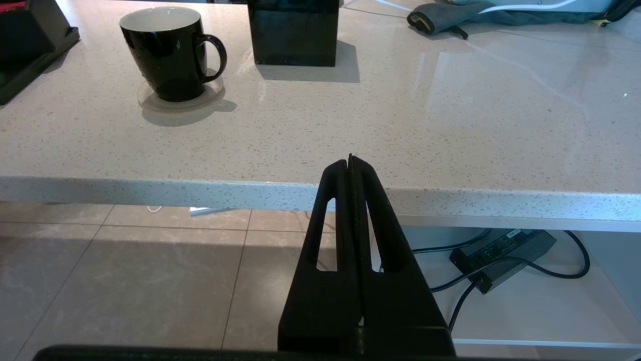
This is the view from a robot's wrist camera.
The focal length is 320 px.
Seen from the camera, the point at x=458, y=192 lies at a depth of 0.318 m.
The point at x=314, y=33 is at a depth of 0.459 m.
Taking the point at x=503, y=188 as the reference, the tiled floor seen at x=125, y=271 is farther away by 0.912 m.
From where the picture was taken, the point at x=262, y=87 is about 0.436 m away.
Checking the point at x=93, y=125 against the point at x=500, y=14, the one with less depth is the point at x=93, y=125.
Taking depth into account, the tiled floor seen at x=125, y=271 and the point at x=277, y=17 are 1.195 m apart.
